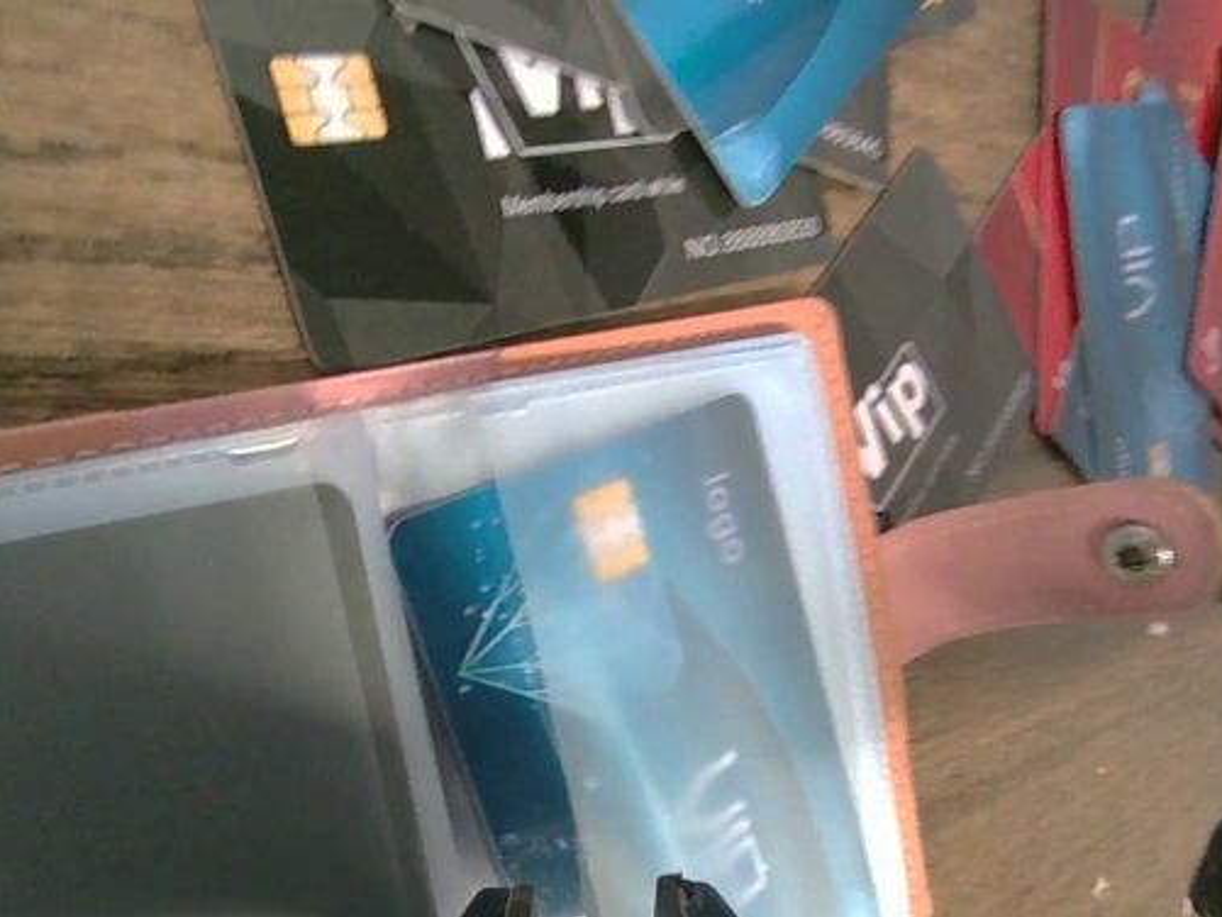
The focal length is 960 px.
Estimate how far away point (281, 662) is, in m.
0.087
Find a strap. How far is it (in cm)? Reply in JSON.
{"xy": [1123, 547], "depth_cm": 14.1}
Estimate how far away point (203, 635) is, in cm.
8.3
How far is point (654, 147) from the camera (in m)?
0.124
